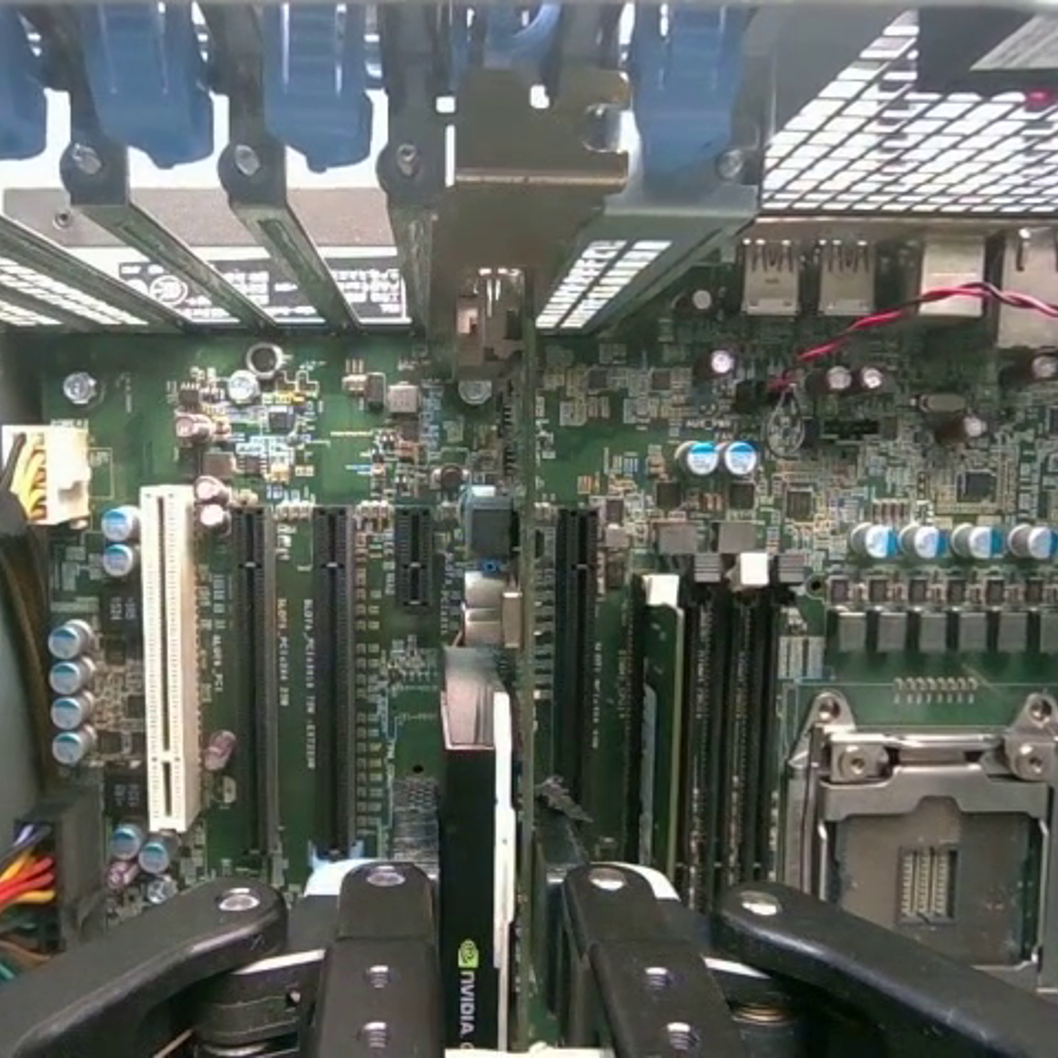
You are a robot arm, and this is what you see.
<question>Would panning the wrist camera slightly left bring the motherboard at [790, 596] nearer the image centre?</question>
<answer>No.</answer>
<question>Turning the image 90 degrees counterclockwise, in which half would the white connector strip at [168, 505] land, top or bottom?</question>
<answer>Bottom.</answer>
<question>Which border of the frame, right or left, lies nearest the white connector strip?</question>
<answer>Left.</answer>
